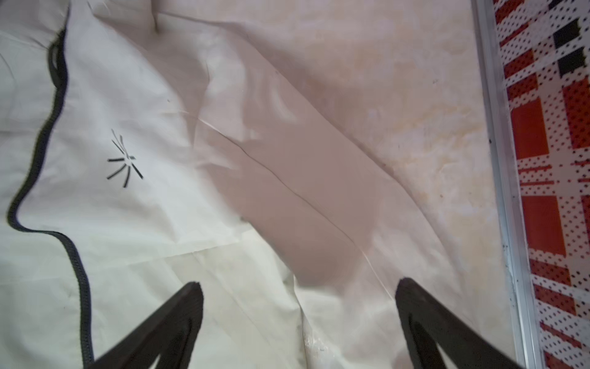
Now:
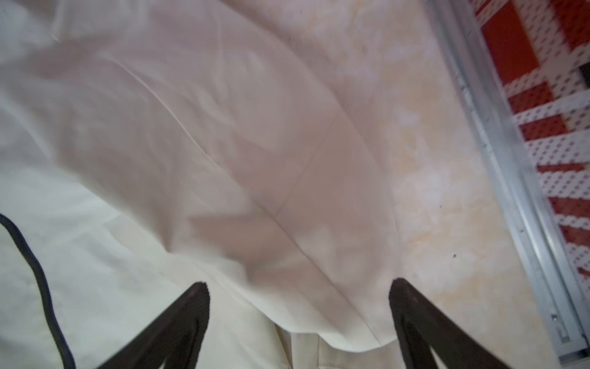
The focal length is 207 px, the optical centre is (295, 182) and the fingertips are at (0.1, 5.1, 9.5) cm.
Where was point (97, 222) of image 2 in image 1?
[157, 255]
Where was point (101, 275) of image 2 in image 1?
[149, 306]
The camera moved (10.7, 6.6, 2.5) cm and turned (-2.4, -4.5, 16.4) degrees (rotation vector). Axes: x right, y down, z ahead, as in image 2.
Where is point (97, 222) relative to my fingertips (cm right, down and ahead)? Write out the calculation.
In image 1: (157, 255)
Lens distortion: small
Without the rotation = (157, 255) rotated by (2.4, 4.5, -16.4) degrees = (204, 274)
Disparity in x = 204 - 97 = 107 px
Pixels from centre = 204 - 295 = -91 px
Depth = (focal length * move right - pixels from centre * move ahead) / disparity = (207 * 10.7 - (-91) * 2.5) / 107 = (2214.9 - (-227.5)) / 107 = 2442.4 / 107 = 22.8 cm
Right of the camera ~ -22.0 cm
Down from the camera ~ 4.2 cm
Offset = (right, down, depth) - fingertips = (-22.0, 4.2, 22.8) - (0.1, 5.1, 9.5) = (-22.1, -0.9, 13.3) cm
Between the fingers? no
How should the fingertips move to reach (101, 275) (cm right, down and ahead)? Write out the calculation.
In image 1: (149, 306)
Lens distortion: small
Without the rotation = (149, 306) rotated by (2.4, 4.5, -16.4) degrees = (211, 321)
Disparity in x = 211 - 101 = 110 px
Pixels from centre = 211 - 295 = -84 px
Depth = (focal length * move right - pixels from centre * move ahead) / disparity = (207 * 10.7 - (-84) * 2.5) / 110 = (2214.9 - (-210)) / 110 = 2424.9 / 110 = 22.0 cm
Right of the camera ~ -20.7 cm
Down from the camera ~ 9.4 cm
Offset = (right, down, depth) - fingertips = (-20.7, 9.4, 22.0) - (0.1, 5.1, 9.5) = (-20.8, 4.3, 12.5) cm
Between the fingers? no
